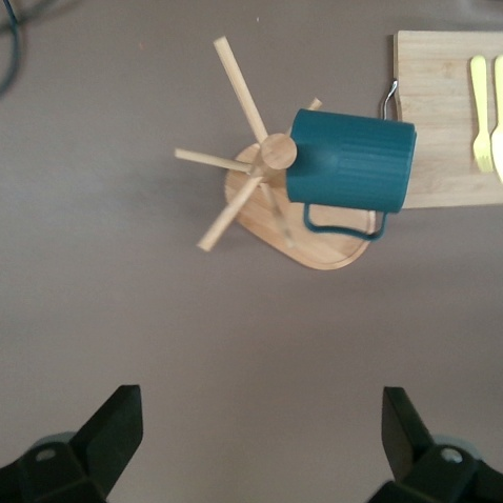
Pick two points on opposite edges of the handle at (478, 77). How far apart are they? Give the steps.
Real size ≈ 8.7 cm
Endpoints: (478, 55), (478, 119)
Size in pixels = 119 − 55 = 64 px
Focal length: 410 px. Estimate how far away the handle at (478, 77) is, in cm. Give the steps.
Distance from the camera = focal length × real size ÷ size in pixels = 410 × 8.7 ÷ 64 = 55.7 cm
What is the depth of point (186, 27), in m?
0.527
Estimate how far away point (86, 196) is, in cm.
53.5
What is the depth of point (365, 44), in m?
0.559
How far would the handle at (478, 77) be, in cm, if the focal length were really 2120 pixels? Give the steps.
Distance from the camera = focal length × real size ÷ size in pixels = 2120 × 8.7 ÷ 64 = 288.2 cm
